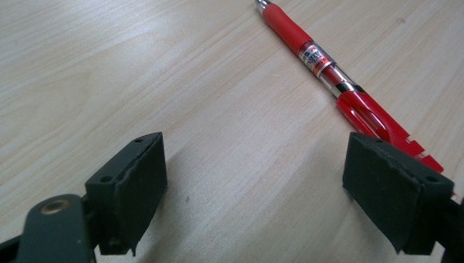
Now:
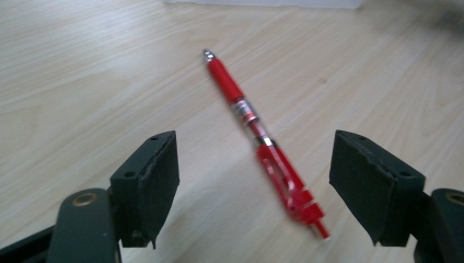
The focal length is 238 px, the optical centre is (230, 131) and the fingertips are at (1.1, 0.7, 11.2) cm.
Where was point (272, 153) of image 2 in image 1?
[358, 99]
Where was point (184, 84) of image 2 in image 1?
[238, 37]
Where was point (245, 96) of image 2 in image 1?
[314, 41]
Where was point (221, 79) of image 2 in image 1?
[281, 26]
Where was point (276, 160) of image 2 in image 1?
[364, 108]
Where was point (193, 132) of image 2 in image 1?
[255, 87]
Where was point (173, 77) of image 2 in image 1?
[224, 30]
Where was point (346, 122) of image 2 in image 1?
[439, 63]
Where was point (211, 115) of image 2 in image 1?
[275, 67]
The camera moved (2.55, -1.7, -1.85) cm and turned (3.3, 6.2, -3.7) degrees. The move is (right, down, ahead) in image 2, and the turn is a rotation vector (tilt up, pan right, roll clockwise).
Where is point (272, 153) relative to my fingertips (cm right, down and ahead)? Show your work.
Match in image 1: (358, 99)
Lens distortion: small
Corrected for the turn = (358, 99) rotated by (-3.3, -6.2, 3.7) degrees = (327, 121)
Disparity in x = 327 - 272 = 55 px
Pixels from centre = 327 - 230 = 97 px
Depth = (focal length * move right - pixels from centre * move ahead) / disparity = (238 * 2.55 - 97 * (-1.85)) / 55 = (606.9 - (-179.45)) / 55 = 786.35 / 55 = 14.3 cm
Right of the camera = (x - centre x) * depth / focal length = (272 - 230) * 14.3 / 238 = 2.5 cm
Down from the camera = (y - centre y) * depth / focal length = (153 - 131) * 14.3 / 238 = 1.3 cm
Offset = (right, down, depth) - fingertips = (2.5, 1.3, 14.3) - (1.1, 0.7, 11.2) = (1.4, 0.6, 3.1) cm
If I closed now, would that point be between the fingertips? no
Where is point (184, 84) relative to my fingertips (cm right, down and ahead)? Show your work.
Match in image 1: (238, 37)
Lens distortion: small
Corrected for the turn = (238, 37) rotated by (-3.3, -6.2, 3.7) degrees = (218, 52)
Disparity in x = 218 - 184 = 34 px
Pixels from centre = 218 - 230 = -12 px
Depth = (focal length * move right - pixels from centre * move ahead) / disparity = (238 * 2.55 - (-12) * (-1.85)) / 34 = (606.9 - 22.2) / 34 = 584.7 / 34 = 17.2 cm
Right of the camera = (x - centre x) * depth / focal length = (184 - 230) * 17.2 / 238 = -3.3 cm
Down from the camera = (y - centre y) * depth / focal length = (84 - 131) * 17.2 / 238 = -3.4 cm
Offset = (right, down, depth) - fingertips = (-3.3, -3.4, 17.2) - (1.1, 0.7, 11.2) = (-4.4, -4.1, 6.0) cm
If I closed now, would that point be between the fingertips? no
